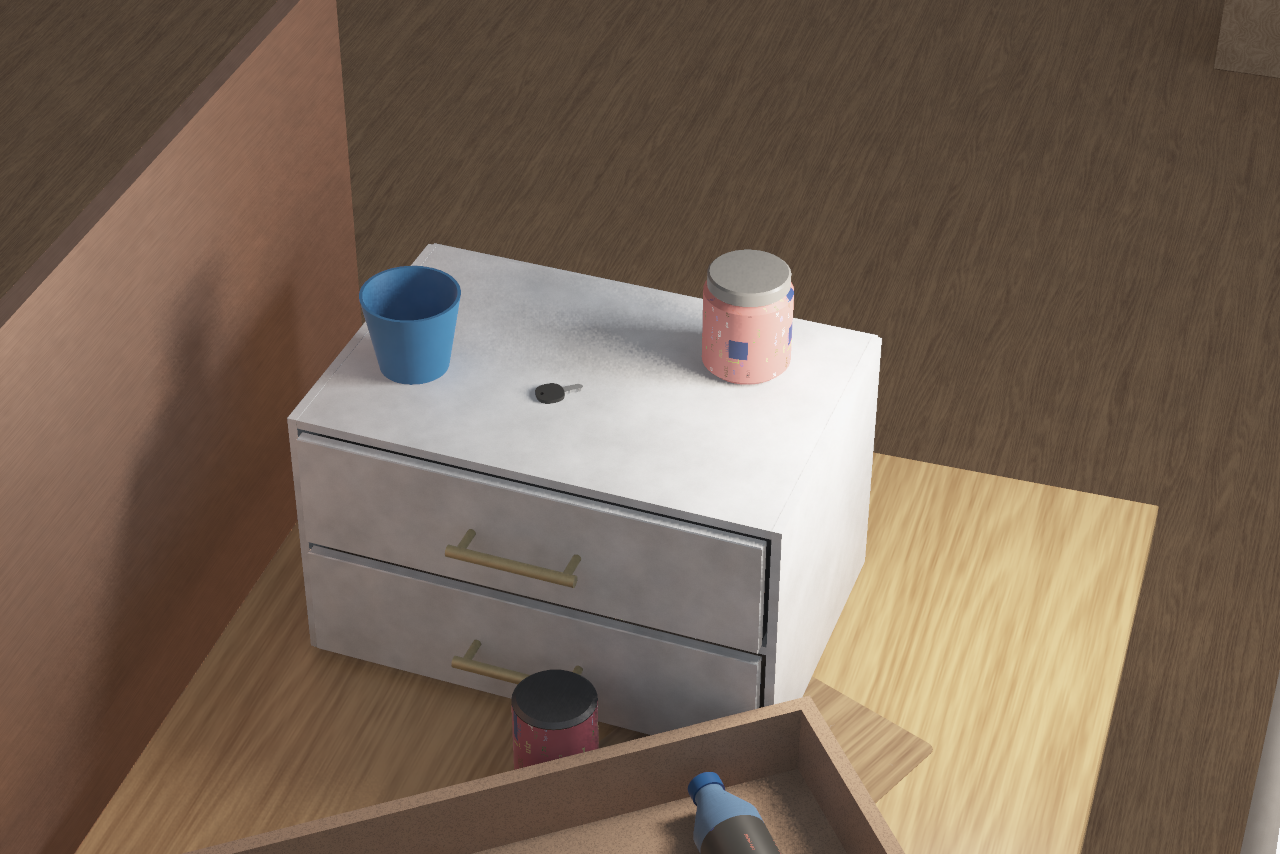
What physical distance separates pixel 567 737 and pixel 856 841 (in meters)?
0.26

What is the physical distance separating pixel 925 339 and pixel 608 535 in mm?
1967

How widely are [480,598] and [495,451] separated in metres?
0.15

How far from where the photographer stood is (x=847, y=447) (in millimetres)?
2212

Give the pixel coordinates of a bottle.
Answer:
[726, 820]

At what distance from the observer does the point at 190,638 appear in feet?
7.83

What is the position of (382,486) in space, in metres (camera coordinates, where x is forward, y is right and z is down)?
(2.145, -0.225, 0.052)

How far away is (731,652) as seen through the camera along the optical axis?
2121 mm

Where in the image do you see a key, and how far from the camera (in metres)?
[554,392], 2.180 metres

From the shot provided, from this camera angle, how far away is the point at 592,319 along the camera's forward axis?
2278 millimetres

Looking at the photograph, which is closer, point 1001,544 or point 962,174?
point 1001,544

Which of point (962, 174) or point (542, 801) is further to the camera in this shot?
point (962, 174)

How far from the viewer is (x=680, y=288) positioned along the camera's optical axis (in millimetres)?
4090

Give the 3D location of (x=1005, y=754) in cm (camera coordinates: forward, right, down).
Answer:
(220.2, 32.7, 29.3)

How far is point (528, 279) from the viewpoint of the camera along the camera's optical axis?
7.648 feet

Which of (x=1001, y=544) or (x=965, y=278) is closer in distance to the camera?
(x=1001, y=544)

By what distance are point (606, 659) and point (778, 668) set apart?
0.15 meters

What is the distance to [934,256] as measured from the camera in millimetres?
4170

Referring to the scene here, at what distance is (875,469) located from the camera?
2533mm
